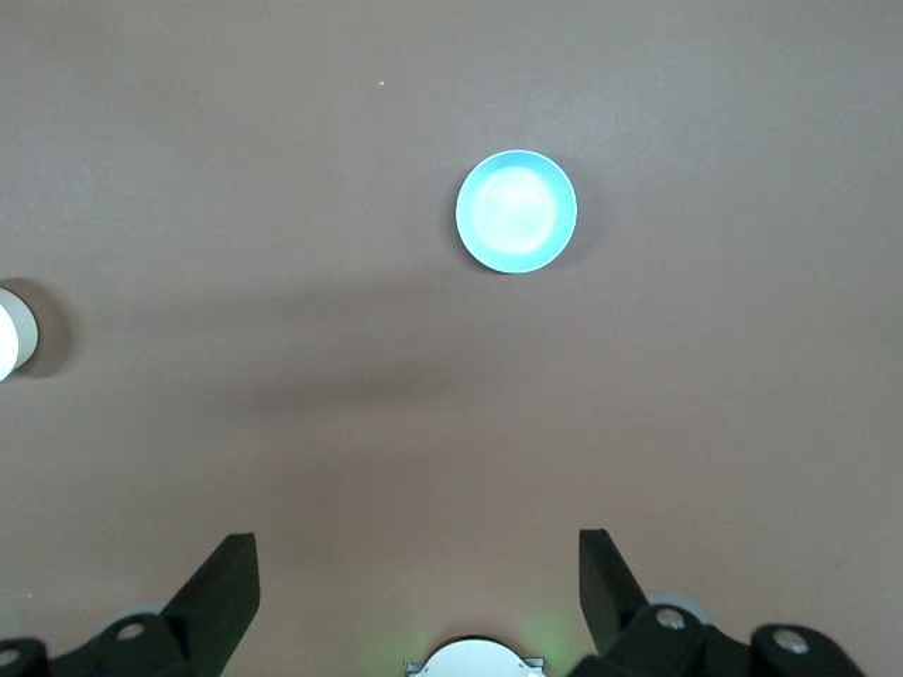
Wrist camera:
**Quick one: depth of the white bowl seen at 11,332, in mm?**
584 millimetres

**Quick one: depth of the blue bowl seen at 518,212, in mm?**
578 millimetres

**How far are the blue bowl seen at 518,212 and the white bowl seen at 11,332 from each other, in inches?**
22.0 inches

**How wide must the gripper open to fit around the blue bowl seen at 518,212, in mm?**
126 millimetres

